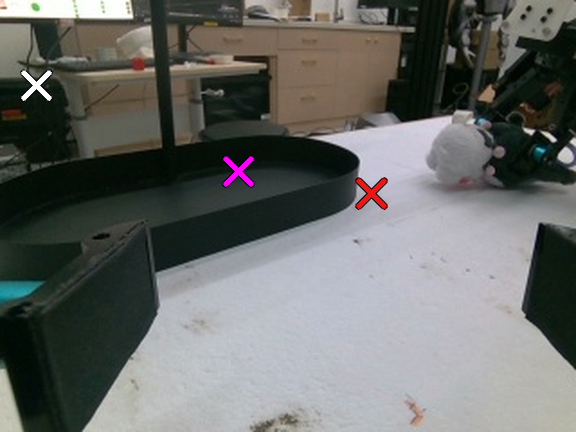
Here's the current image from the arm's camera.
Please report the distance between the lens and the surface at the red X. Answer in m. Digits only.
0.36
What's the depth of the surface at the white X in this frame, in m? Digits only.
2.31
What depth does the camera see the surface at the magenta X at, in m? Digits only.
0.40
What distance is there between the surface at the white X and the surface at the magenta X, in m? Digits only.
2.48
